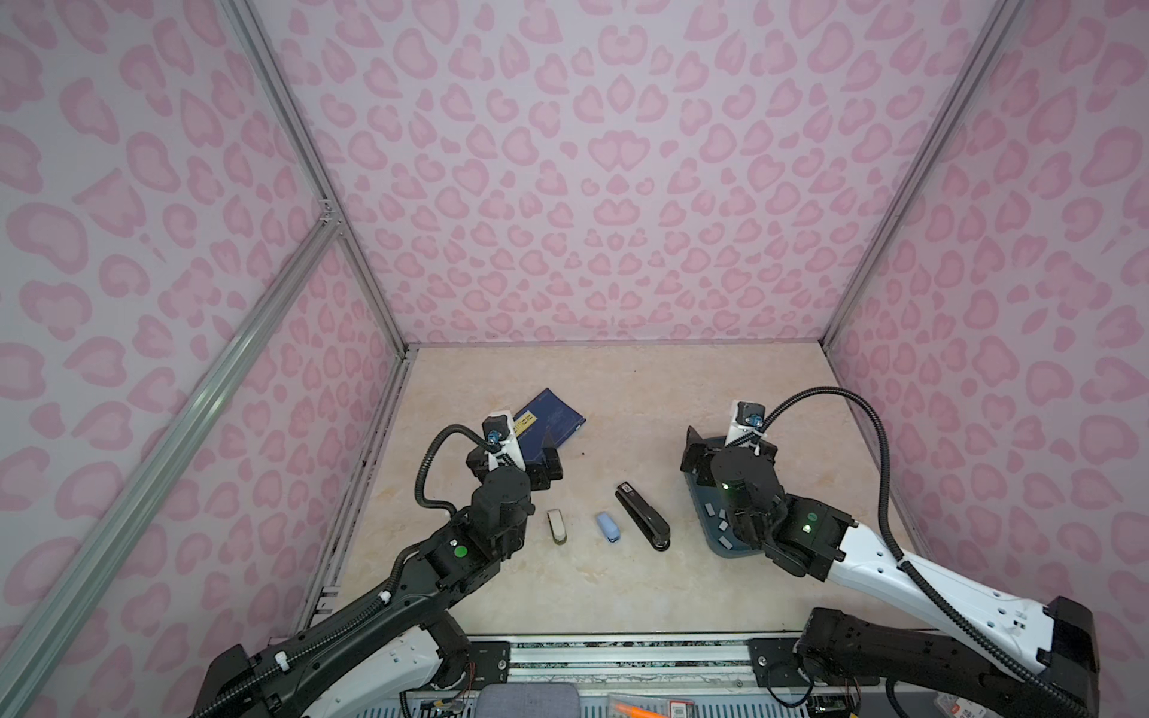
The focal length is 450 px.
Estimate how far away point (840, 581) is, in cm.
50.7
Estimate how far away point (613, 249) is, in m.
1.051
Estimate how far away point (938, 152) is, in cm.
84.5
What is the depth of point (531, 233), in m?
1.019
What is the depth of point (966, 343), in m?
0.830
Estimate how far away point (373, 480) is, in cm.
99.4
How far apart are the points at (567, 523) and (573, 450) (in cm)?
16.9
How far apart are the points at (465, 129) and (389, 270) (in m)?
0.400
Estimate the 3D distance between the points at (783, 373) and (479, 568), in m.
0.934
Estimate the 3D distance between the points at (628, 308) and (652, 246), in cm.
18.0
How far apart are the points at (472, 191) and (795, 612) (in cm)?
102.8
